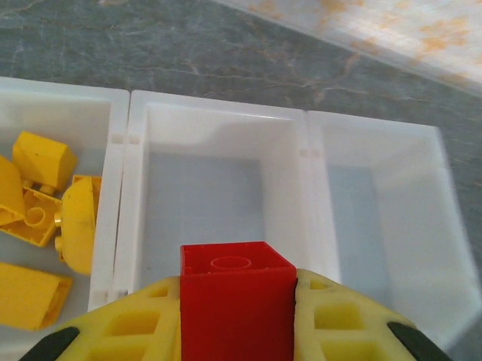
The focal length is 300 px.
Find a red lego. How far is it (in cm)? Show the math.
Location: (238, 286)
Endpoints: (180, 301), (294, 301)
Span in the image = 294 - 180 = 114 px
Physical span ≈ 2.9 cm
Distance from the camera = focal length * physical span / span in the image = 300 * 2.9 / 114 = 7.6 cm
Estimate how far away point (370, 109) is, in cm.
34.1
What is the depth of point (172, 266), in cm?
23.2
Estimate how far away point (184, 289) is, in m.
0.071
